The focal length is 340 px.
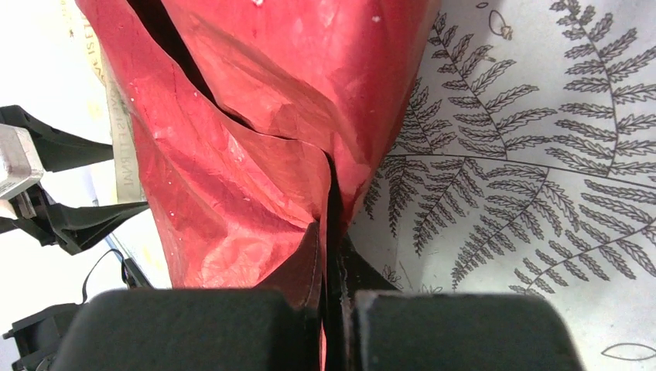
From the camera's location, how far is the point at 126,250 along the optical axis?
56.8 centimetres

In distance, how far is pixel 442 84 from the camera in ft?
0.359

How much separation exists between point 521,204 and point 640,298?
3.7 cm

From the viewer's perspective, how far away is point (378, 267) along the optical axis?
0.153m

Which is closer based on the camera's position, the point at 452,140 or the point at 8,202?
the point at 452,140

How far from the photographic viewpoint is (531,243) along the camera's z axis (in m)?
0.103

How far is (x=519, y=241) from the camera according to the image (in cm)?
10.6

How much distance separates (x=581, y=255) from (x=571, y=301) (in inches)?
0.62

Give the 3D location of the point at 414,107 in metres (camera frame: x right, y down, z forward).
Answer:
(0.029, -0.029, 0.119)

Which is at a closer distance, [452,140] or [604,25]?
[604,25]

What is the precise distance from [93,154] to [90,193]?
0.394 m

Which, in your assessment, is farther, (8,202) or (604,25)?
(8,202)

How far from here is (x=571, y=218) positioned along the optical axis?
0.094 meters

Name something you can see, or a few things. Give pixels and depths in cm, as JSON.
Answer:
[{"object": "paper", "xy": [233, 178], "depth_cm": 17.2}]

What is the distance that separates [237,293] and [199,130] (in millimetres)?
158

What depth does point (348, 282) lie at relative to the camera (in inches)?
3.21

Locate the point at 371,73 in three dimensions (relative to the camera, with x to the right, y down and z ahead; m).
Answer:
(0.011, -0.031, 0.089)

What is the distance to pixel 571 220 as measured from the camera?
94 mm
